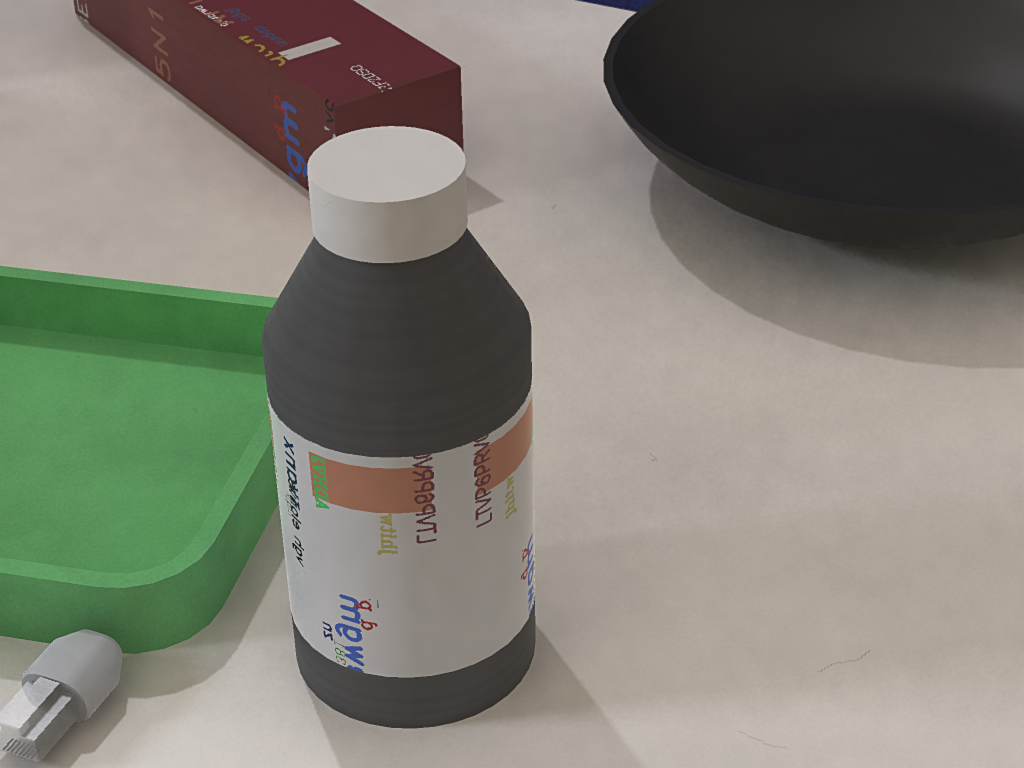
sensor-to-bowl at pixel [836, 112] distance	25.1 inches
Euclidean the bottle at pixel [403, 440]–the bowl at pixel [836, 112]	12.2 inches
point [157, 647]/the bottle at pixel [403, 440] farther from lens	point [157, 647]
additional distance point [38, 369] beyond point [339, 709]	4.1 inches
